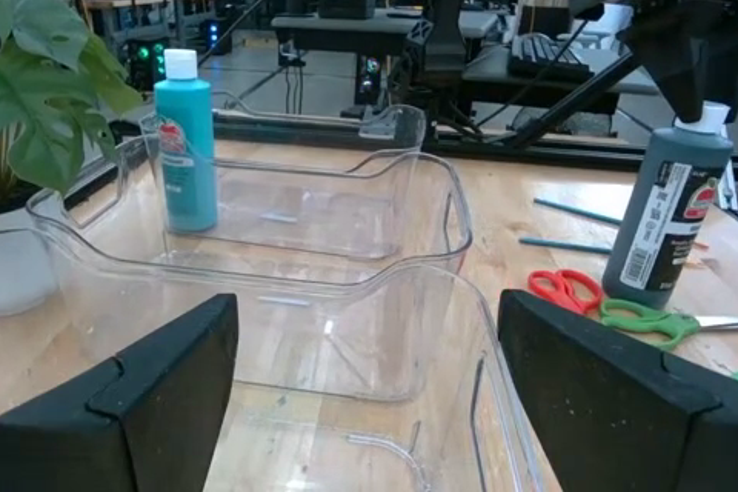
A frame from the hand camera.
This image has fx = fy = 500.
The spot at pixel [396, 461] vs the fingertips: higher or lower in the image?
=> lower
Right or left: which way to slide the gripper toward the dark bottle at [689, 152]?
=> right
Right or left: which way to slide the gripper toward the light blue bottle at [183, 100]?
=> left
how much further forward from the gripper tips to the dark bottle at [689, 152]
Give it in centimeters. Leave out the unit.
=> 23.8
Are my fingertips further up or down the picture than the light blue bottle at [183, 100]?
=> down
